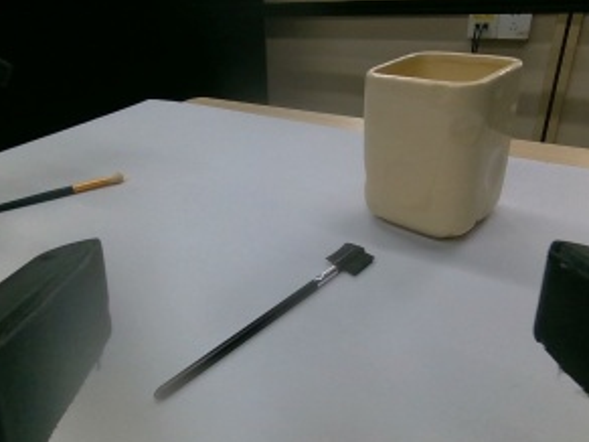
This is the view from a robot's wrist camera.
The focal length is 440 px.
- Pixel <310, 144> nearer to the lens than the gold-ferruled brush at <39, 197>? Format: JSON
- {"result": false}
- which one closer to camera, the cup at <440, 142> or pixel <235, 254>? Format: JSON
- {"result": "cup at <440, 142>"}
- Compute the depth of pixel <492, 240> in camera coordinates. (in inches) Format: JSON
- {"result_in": 12.2}
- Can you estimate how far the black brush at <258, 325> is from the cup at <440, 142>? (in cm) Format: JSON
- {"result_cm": 15.5}
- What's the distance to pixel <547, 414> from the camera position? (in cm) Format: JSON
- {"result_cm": 19.3}
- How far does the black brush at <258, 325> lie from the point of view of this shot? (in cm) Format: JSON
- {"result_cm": 25.2}
